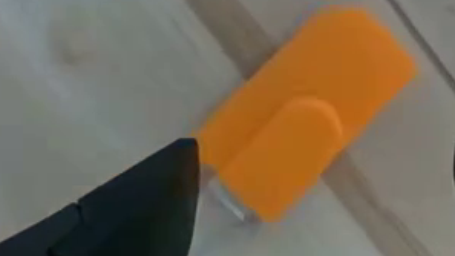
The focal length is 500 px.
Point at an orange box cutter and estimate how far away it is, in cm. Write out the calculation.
Pixel: (294, 117)
Opposite edges: (226, 186), (384, 28)
Size in pixels = √((384 - 226)² + (186 - 28)²) = 223 px
Actual size ≈ 6.0 cm
Distance from the camera = focal length × actual size / size in pixels = 500 × 6.0 / 223 = 13.5 cm
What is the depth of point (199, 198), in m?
0.14
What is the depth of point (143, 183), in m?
0.08
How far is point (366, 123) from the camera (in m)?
0.14
